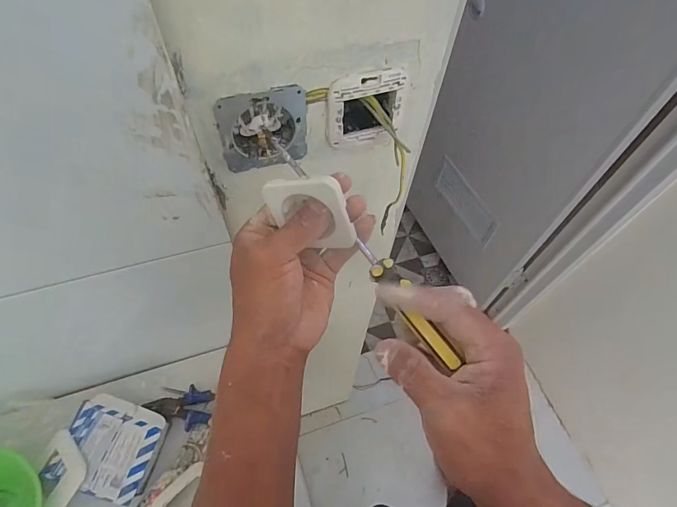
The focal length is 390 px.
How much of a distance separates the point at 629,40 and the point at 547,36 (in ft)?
0.747

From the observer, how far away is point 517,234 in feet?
4.287

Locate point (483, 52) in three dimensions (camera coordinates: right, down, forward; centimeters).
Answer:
(43.5, -60.4, 118.5)

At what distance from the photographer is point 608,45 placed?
2.837 ft

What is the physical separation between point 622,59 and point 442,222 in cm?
88.4

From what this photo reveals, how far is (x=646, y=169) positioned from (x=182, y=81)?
0.978 metres

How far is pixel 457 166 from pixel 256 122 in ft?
4.051

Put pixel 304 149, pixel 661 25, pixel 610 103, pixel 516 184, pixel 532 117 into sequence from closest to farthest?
pixel 304 149
pixel 661 25
pixel 610 103
pixel 532 117
pixel 516 184

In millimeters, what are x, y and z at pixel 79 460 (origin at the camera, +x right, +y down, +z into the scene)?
(-325, 260, 495)

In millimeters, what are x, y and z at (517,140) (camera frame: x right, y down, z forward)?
(542, -343, 1197)

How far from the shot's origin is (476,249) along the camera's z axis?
5.002 ft

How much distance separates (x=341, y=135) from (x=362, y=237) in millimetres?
113

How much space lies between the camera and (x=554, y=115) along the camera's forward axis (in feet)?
3.469

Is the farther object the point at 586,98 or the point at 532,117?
the point at 532,117

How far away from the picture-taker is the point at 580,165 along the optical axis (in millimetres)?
1009

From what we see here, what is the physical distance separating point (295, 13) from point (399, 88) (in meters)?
0.105

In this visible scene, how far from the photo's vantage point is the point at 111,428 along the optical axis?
51.6cm

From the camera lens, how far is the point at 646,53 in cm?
78.5

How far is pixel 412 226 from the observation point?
1.930 meters

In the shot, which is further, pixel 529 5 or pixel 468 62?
pixel 468 62

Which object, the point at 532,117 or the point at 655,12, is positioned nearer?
the point at 655,12

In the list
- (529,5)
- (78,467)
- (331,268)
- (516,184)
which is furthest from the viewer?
(516,184)

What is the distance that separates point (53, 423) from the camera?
0.535 meters
